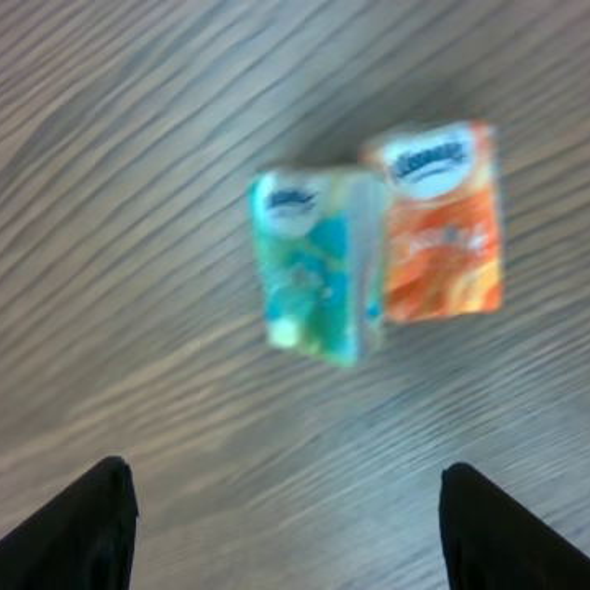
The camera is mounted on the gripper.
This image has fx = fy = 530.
Q1. Which way and how far, horizontally and vertically, to line the fingers up with the pack at x=379, y=238 (millimetres)? Roughly is fine. Don't use digits.
A1. Right: twenty-nine millimetres; up: six millimetres.

Q2. Measured only along the gripper's pointing direction, how far away from the fingertips is the pack at x=379, y=238 (millimetres)? Roughly is fine. Don't use digits.
A2. One hundred nineteen millimetres.

